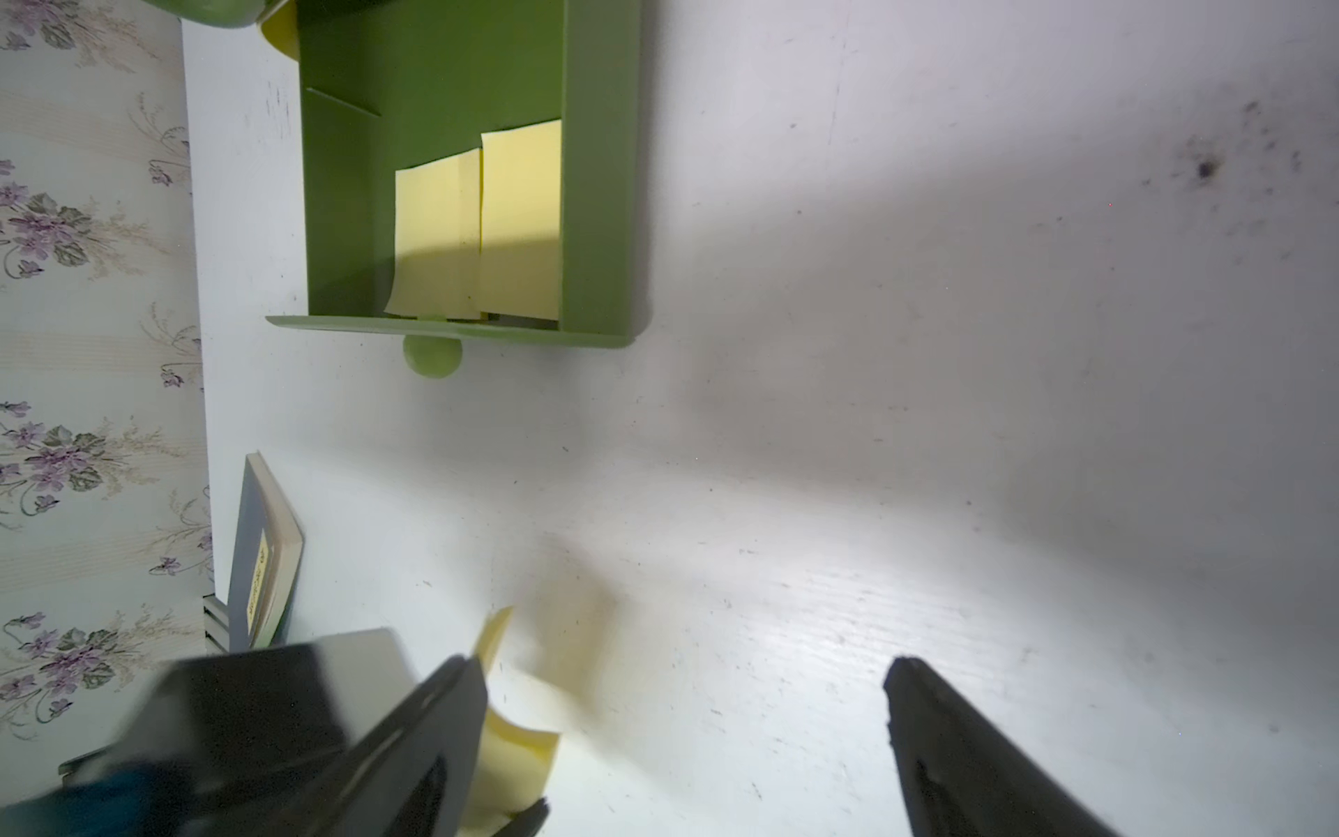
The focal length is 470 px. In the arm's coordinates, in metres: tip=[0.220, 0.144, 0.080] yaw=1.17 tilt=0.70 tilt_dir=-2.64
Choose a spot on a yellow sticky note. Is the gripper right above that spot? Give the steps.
Yellow sticky note: at (523, 155)
Going straight down, the gripper lands at: (799, 567)
Error right in the picture ≈ -0.128 m
Error up in the picture ≈ 0.154 m
Picture right, in the arm's axes = (cos(yaw), sin(yaw)) = (cos(1.17), sin(1.17)) = (0.390, 0.921)
Picture up, in the arm's axes = (-sin(yaw), cos(yaw)) = (-0.921, 0.390)
Move = error right · picture right + error up · picture up = -0.128 · (0.390, 0.921) + 0.154 · (-0.921, 0.390) = (-0.192, -0.058) m
Goal = tip + move = (0.220, 0.144) + (-0.192, -0.058) = (0.028, 0.086) m
Length of the move = √((-0.192)² + (-0.058)²) = 0.201 m
Lined up (within 0.02 m)? 0.201 ≥ 0.02, so no
